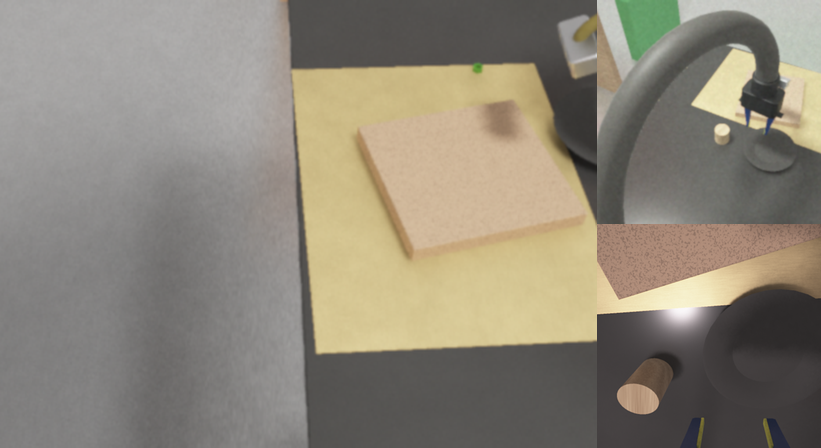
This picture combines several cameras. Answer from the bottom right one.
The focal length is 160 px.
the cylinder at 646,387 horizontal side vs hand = left
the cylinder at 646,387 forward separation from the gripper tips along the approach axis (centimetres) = 3.8
